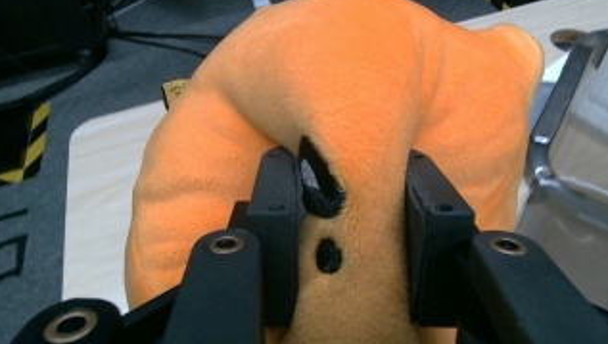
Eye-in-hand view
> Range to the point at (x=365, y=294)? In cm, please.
8.1
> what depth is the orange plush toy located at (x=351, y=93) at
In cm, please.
8.2
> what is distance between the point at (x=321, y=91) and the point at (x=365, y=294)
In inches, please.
1.6
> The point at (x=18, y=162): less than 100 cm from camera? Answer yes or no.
no
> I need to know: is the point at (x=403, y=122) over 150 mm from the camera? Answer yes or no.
no
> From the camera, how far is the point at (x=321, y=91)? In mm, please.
83
